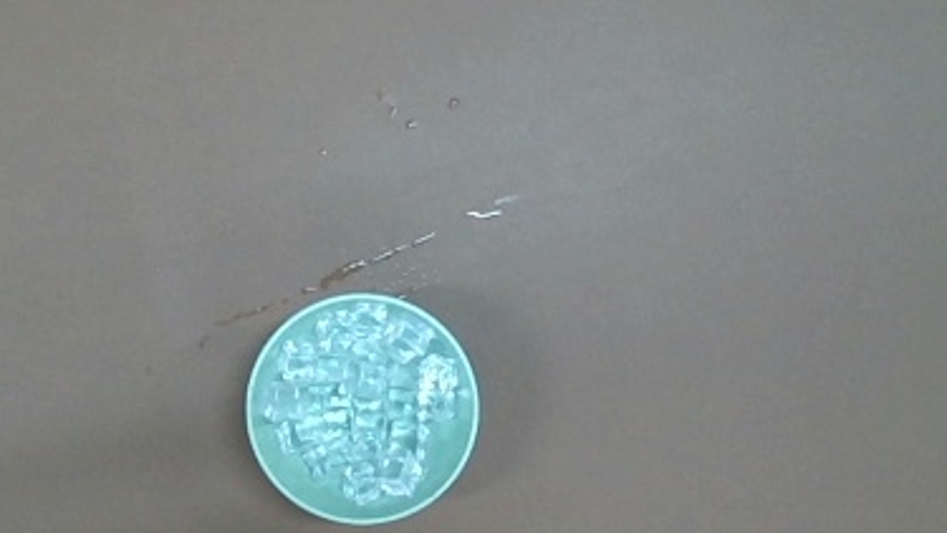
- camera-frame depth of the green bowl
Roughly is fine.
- 23 inches
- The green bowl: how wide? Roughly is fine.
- 5 inches
